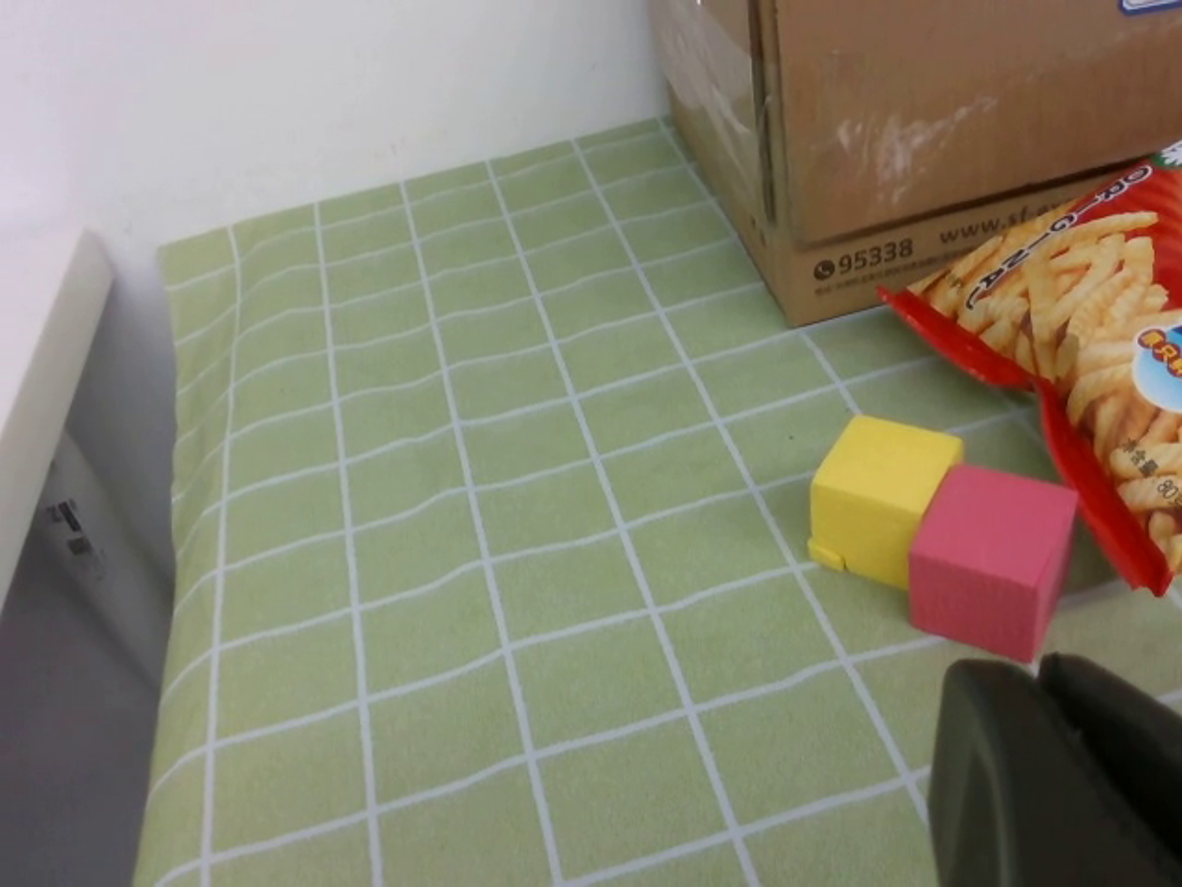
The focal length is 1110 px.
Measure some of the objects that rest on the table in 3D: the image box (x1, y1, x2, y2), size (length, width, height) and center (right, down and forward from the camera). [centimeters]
- yellow cube: [809, 416, 964, 589], [3.6, 3.4, 3.5], [9.1, 2.0, 34.8] cm

